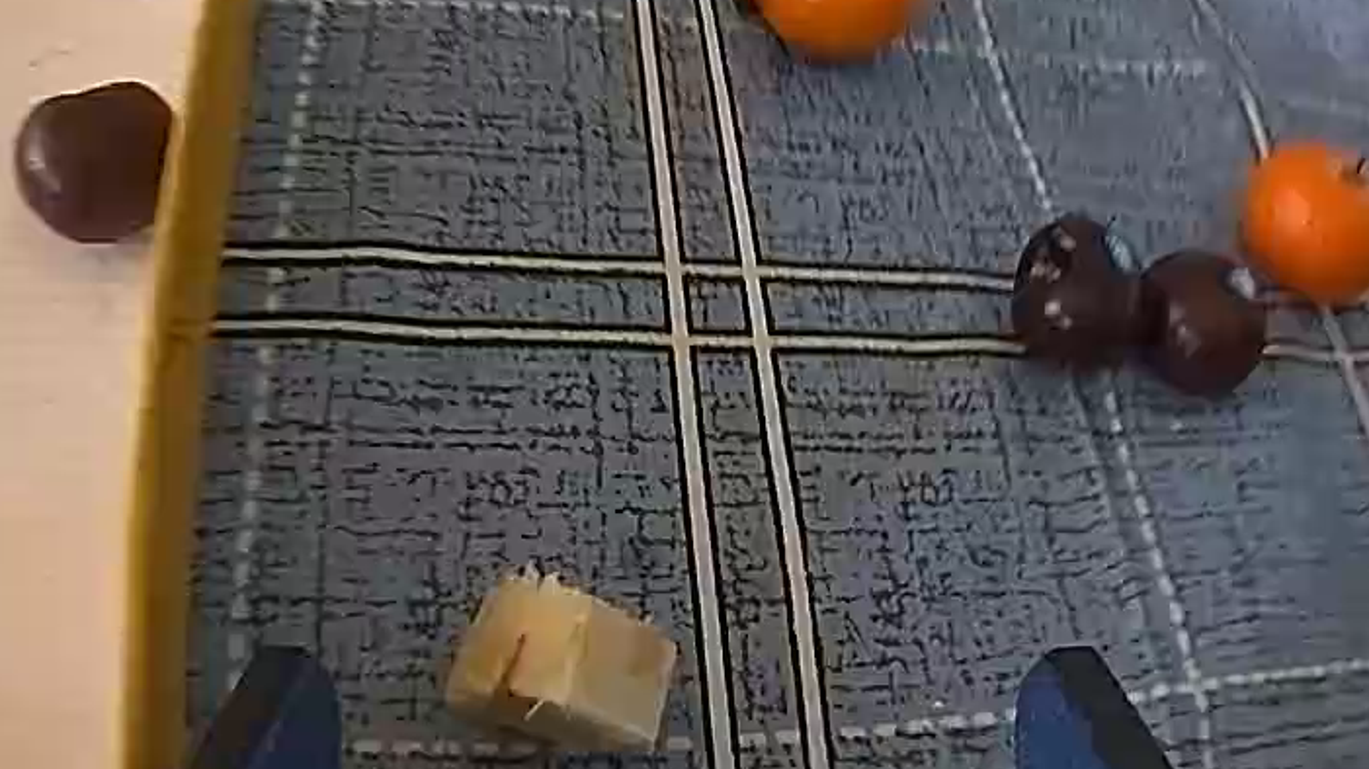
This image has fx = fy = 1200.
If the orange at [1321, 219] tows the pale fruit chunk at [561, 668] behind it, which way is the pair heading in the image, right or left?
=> right
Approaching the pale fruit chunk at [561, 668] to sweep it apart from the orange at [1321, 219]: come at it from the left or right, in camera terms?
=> right
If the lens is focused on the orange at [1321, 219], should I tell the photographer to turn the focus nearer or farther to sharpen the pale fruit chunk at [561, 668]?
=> nearer
